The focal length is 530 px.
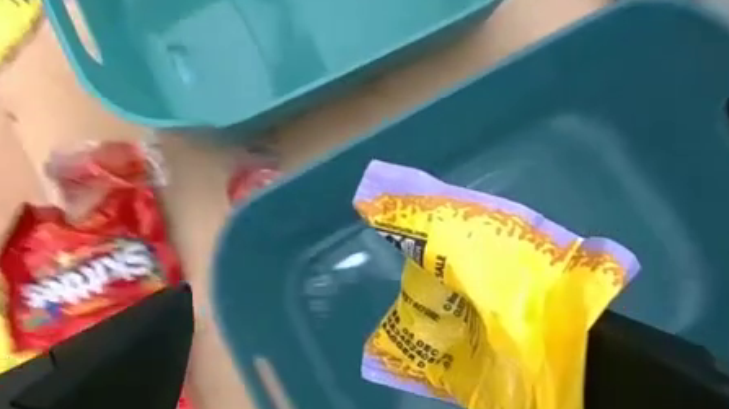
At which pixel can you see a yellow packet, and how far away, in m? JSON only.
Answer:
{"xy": [491, 307], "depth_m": 0.091}

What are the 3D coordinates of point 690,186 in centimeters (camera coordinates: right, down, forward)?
(13.7, -0.7, 23.7)

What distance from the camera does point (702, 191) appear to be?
23.3 cm

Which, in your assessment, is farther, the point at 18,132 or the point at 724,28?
the point at 18,132

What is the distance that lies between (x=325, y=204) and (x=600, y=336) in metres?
0.138

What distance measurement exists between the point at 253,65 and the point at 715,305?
0.235m

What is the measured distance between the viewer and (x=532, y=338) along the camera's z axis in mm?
91

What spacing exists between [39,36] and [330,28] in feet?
0.511

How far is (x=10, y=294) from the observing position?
0.713 feet

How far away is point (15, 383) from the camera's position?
0.196 ft

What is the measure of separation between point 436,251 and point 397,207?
11mm

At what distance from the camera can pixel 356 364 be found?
9.37 inches

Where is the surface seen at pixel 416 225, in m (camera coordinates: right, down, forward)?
(0.009, 0.004, 0.096)

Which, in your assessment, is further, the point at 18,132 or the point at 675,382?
the point at 18,132

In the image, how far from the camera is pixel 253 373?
0.559 feet

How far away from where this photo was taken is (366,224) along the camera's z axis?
250 mm

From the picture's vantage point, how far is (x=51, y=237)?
223mm
